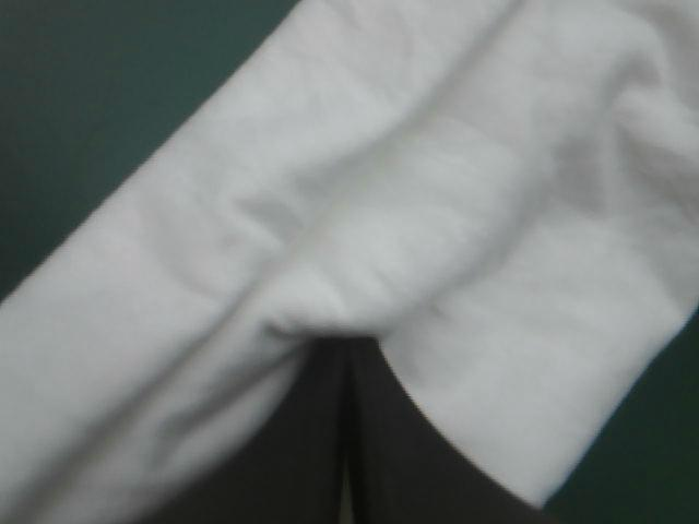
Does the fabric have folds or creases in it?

Yes, it does.

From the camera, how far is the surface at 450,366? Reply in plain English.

The camera sees the surface at 450,366 at a depth of 12.2 cm.

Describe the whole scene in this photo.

A crumpled piece of white fabric lies diagonally across a dark green surface, with soft folds and creases along it. A dark, tapered shape, probably part of the gripper, reaches up from the bottom edge towards the cloth. The picture is dim and a little blurry.

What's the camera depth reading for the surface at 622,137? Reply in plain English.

The camera sees the surface at 622,137 at a depth of 13.3 cm.

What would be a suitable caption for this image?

A dark gripper meets a rumpled white cloth on a dark green surface.

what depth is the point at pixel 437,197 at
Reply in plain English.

The camera sees the point at pixel 437,197 at a depth of 11.8 cm.

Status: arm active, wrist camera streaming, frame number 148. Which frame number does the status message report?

Frame 148

